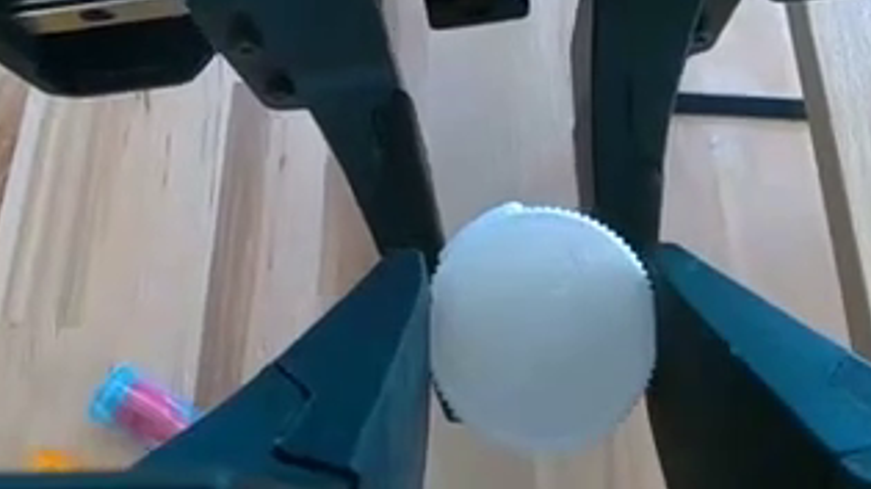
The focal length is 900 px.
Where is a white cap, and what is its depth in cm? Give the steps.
Pixel: (543, 324)
Edge pixels: (541, 205), (541, 454)
Apparent size = 454 - 205 = 249 px
Physical size ≈ 2.7 cm
Distance from the camera = focal length × physical size / apparent size = 900 × 2.7 / 249 = 9.8 cm
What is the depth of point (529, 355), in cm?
9.6
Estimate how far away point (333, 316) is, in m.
0.084
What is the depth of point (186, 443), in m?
0.062
